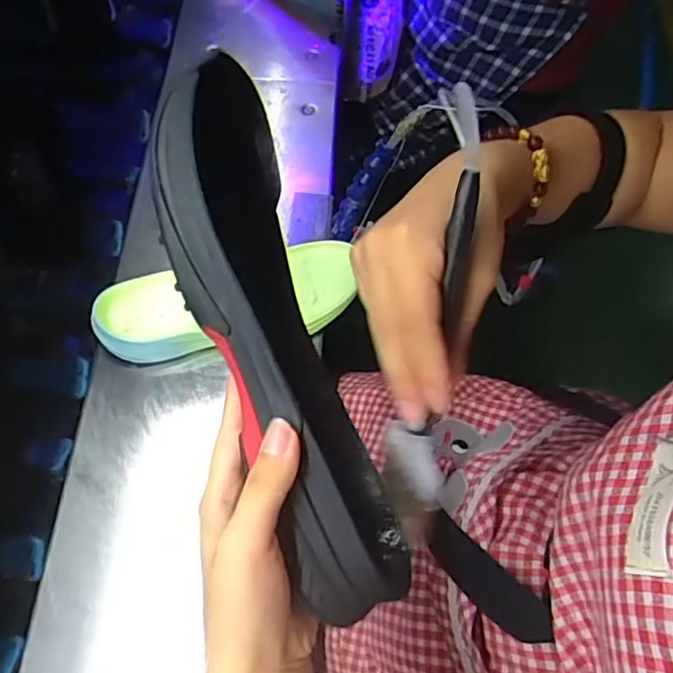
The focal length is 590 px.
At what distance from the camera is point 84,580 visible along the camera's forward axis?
0.54m

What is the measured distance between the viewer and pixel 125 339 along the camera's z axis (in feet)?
2.00

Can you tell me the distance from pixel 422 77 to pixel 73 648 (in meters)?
0.91

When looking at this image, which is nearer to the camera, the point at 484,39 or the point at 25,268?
the point at 25,268

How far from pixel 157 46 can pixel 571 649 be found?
98.6 centimetres

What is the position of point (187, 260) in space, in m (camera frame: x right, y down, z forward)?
(-0.068, -0.035, 0.267)

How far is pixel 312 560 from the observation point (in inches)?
10.06

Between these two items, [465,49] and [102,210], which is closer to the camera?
[102,210]

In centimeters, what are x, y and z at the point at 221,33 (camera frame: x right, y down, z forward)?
(-16.7, -43.9, 85.2)

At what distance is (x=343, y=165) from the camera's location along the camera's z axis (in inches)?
50.20

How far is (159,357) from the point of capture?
613 mm

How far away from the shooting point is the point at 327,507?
0.844 feet

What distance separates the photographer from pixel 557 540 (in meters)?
0.35

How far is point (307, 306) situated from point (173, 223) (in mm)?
385

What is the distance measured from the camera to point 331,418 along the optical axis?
0.33m

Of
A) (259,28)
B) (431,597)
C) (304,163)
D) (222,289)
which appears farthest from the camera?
(259,28)

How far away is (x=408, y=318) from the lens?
255 millimetres

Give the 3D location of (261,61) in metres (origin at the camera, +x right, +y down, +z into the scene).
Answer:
(-0.105, -0.388, 0.828)

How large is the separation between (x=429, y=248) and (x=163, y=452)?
434 mm

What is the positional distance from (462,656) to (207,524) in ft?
0.84

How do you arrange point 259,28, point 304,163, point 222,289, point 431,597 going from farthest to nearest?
point 259,28 → point 304,163 → point 431,597 → point 222,289

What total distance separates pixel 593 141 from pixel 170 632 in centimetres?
52.5

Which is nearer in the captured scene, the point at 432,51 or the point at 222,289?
the point at 222,289
